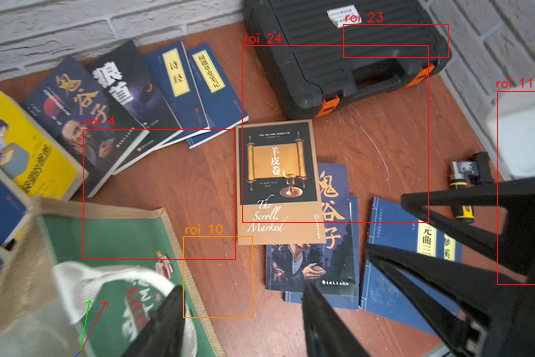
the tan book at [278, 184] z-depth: 0.402 m.
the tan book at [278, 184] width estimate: 0.147 m.
